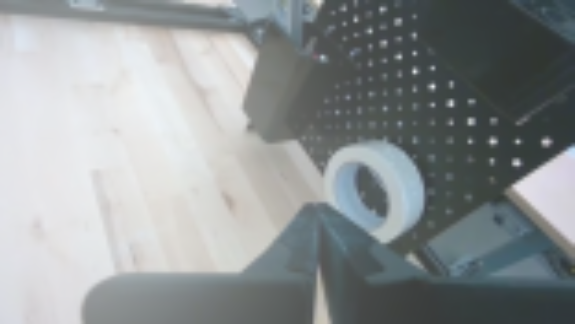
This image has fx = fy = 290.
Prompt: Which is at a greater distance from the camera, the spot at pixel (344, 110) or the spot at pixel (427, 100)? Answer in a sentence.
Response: Comparing the spot at pixel (427, 100) and the spot at pixel (344, 110), the more distant object is the spot at pixel (344, 110).

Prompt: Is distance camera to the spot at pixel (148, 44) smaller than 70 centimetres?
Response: yep

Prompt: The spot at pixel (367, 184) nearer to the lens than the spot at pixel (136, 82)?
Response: yep

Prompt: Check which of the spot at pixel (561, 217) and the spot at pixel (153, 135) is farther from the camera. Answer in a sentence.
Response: Between the spot at pixel (561, 217) and the spot at pixel (153, 135), the one lying at greater depth is the spot at pixel (561, 217).

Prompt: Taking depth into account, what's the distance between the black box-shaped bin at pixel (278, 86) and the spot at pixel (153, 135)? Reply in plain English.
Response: Straight-line distance, the black box-shaped bin at pixel (278, 86) to the spot at pixel (153, 135): 18.4 centimetres.

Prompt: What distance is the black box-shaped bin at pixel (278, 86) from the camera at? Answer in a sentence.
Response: The estimated depth of the black box-shaped bin at pixel (278, 86) from the camera is 34.1 centimetres.

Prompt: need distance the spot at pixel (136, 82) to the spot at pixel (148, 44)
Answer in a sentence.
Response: Taking depth into account, the spot at pixel (136, 82) and the spot at pixel (148, 44) are 11.8 centimetres apart.

